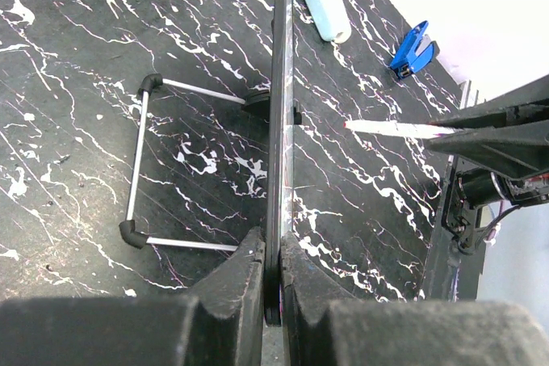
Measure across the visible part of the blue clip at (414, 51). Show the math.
True size ≈ 5.7 cm
Opposite edges: (404, 39), (425, 64)
Apparent size = √((425 − 404)² + (64 − 39)²) = 33 px
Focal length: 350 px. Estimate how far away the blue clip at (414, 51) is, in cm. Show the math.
Distance from the camera = focal length × true size ÷ apparent size = 350 × 5.7 ÷ 33 = 60.5 cm
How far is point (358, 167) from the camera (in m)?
0.457
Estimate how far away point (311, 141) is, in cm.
42.0
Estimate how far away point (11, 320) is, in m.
0.032
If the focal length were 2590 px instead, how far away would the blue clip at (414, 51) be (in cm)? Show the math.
Distance from the camera = focal length × true size ÷ apparent size = 2590 × 5.7 ÷ 33 = 447.4 cm
